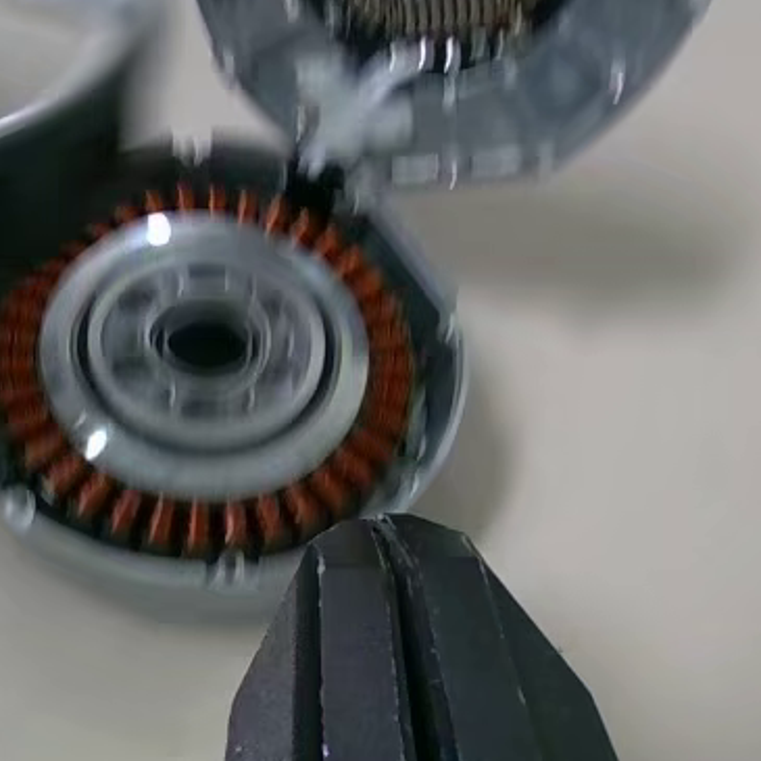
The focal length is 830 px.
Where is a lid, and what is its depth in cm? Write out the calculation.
Location: (409, 69)
Opposite edges: (226, 71), (659, 71)
Size in the image = 659 - 226 = 433 px
Actual size: about 8.0 cm
Depth = focal length * actual size / size in the image = 830 * 8.0 / 433 = 15.3 cm
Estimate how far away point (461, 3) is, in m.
0.151
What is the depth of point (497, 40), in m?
0.151
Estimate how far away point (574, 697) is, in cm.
6.8
